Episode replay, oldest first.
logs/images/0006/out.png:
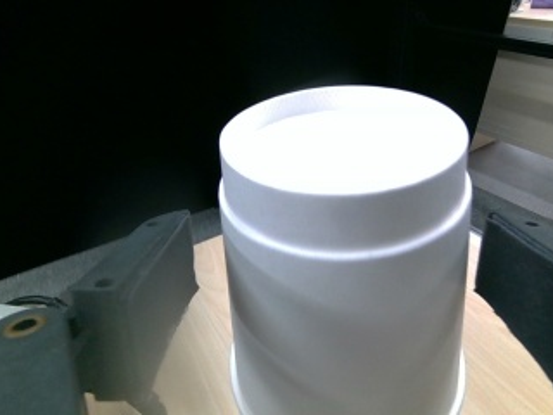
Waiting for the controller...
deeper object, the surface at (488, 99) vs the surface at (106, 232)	the surface at (488, 99)
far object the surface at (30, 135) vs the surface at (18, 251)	the surface at (18, 251)
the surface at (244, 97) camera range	115 centimeters
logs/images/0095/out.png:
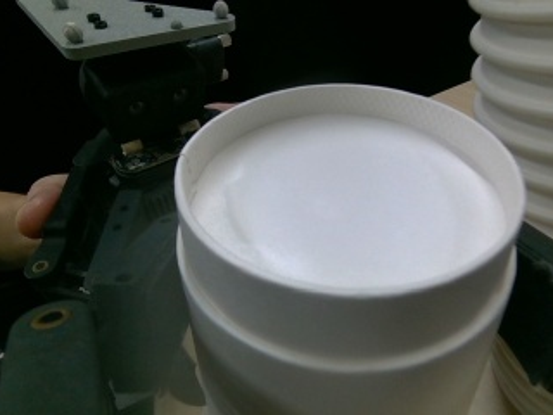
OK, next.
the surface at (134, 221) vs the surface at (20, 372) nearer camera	the surface at (20, 372)
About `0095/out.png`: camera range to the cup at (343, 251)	6 centimeters
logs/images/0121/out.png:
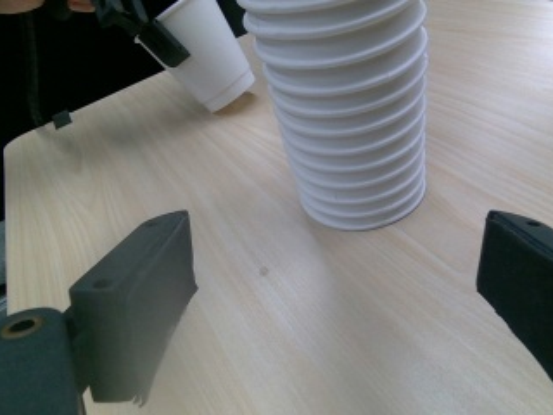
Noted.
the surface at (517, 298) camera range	8 centimeters
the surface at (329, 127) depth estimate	19 centimeters
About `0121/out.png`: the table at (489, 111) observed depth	28 centimeters
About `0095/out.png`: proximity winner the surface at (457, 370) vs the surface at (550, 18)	the surface at (457, 370)
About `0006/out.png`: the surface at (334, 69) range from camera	119 centimeters
